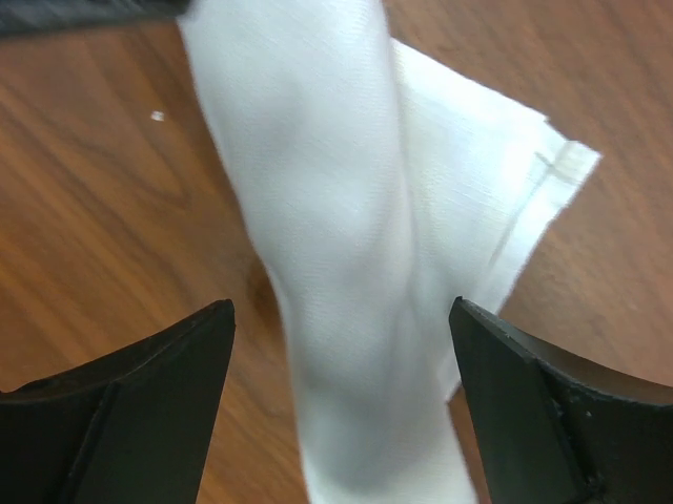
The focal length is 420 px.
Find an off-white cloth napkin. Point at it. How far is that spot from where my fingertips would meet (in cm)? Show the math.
Where the fingertips would meet: pixel (341, 308), depth ≈ 14.9 cm
Off-white cloth napkin: pixel (401, 189), depth ≈ 12.6 cm
Forward = object depth - fingertip depth = 12.6 - 14.9 = -2.3 cm
Right of the fingertips ≈ 1.9 cm
Down from the fingertips ≈ -3.9 cm
Straight-line distance = √(forward² + right² + down²) = √((-2.3)² + 1.9² + (-3.9)²) = 4.9 cm
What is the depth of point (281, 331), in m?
0.17
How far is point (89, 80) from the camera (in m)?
0.16
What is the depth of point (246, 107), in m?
0.12
